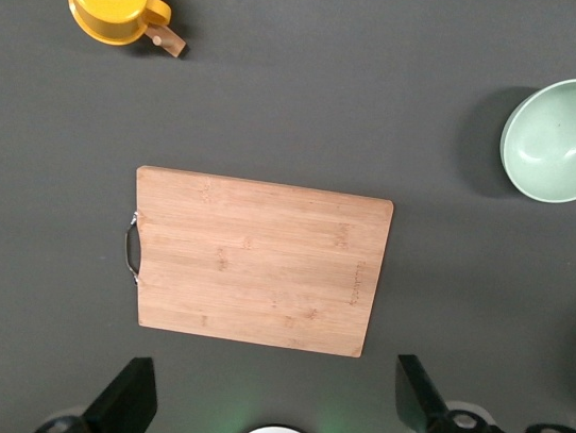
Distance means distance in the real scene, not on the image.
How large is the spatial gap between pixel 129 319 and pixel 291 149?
35.5 centimetres

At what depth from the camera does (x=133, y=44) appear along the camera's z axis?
0.50 m

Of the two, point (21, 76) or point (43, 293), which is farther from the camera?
point (43, 293)

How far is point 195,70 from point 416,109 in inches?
10.62

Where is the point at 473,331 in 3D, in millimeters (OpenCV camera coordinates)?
(268, 166, 579)

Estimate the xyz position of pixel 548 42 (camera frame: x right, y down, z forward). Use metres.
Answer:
(0.296, -0.198, 0.458)

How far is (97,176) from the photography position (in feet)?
1.81

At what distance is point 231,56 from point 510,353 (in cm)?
56.3

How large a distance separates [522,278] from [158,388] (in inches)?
22.54

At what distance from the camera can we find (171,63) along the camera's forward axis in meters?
0.50

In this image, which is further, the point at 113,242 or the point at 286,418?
the point at 286,418

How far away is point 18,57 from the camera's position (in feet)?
1.69

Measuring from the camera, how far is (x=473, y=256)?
54.5cm

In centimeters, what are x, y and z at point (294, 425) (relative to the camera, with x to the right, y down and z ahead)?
(1.1, 34.0, 66.0)

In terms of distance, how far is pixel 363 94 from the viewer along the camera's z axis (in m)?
0.49

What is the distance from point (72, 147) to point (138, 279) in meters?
0.20

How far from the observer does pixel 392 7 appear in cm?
46.2

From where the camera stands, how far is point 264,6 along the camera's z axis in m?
0.47

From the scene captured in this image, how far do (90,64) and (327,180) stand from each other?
1.056 ft

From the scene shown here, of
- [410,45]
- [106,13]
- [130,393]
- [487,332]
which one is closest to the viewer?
[130,393]

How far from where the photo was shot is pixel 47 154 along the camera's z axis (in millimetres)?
550

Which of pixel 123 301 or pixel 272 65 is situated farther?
pixel 123 301

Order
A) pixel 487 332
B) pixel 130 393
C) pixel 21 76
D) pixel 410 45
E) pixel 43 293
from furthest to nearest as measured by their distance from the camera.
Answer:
pixel 43 293 → pixel 487 332 → pixel 21 76 → pixel 410 45 → pixel 130 393
